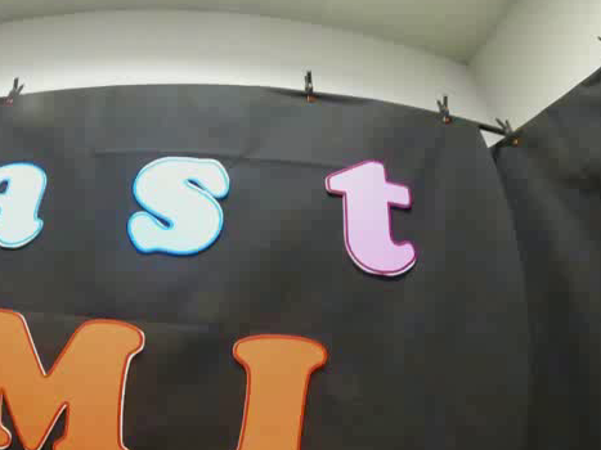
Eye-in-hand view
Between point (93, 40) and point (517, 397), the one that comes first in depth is point (517, 397).
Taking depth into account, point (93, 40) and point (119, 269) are 136.5 cm apart.
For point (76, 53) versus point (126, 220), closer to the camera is point (126, 220).
